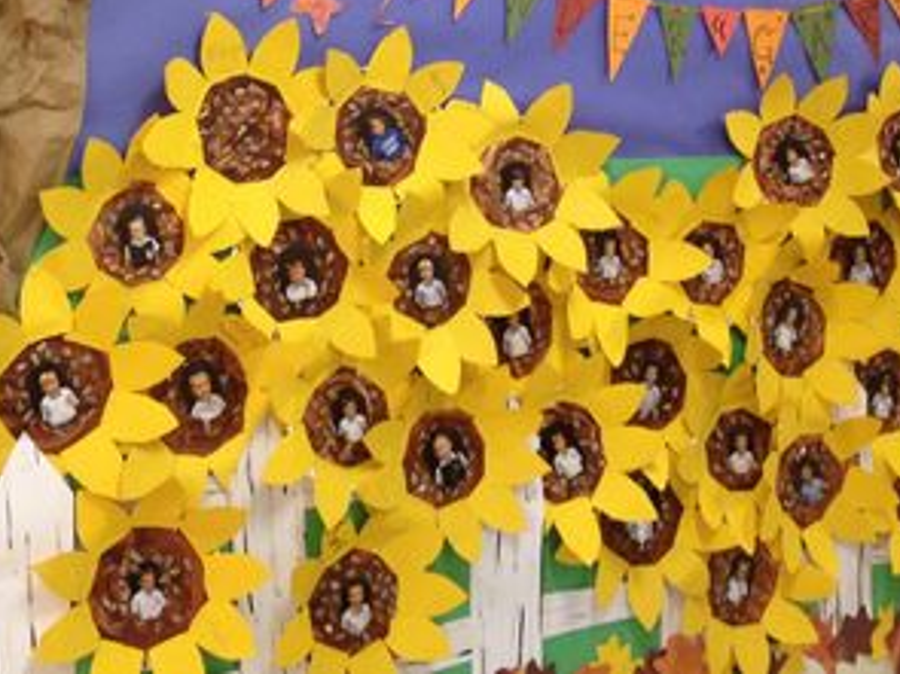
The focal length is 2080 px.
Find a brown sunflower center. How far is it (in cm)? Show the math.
Location: (53, 391)
Opposite edges: (7, 425), (105, 358)
Span in the image = √((105 - 7)² + (425 - 358)²) = 119 px
True span ≈ 14.2 cm
Distance from the camera = focal length × true span / span in the image = 2080 × 14.2 / 119 = 248.2 cm
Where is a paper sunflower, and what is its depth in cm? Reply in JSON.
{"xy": [59, 385], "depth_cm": 250.1}
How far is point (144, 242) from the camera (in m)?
2.539
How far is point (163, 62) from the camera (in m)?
2.568
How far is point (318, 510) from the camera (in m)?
2.623
